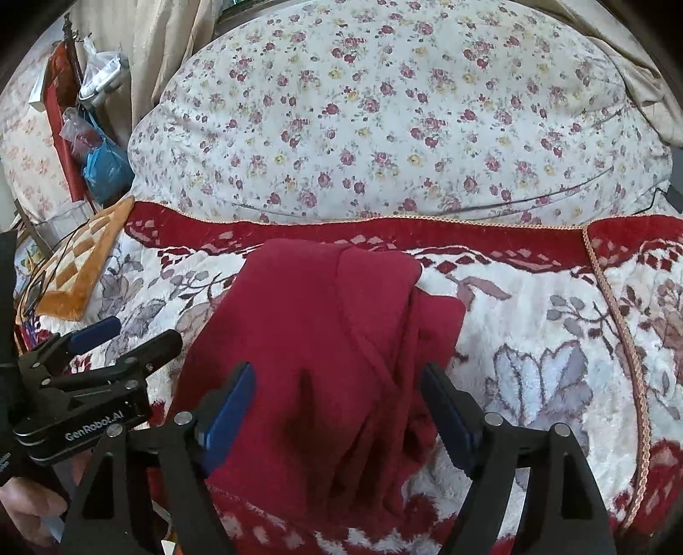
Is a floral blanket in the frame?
yes

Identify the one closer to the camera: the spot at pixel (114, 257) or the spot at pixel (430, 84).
spot at pixel (430, 84)

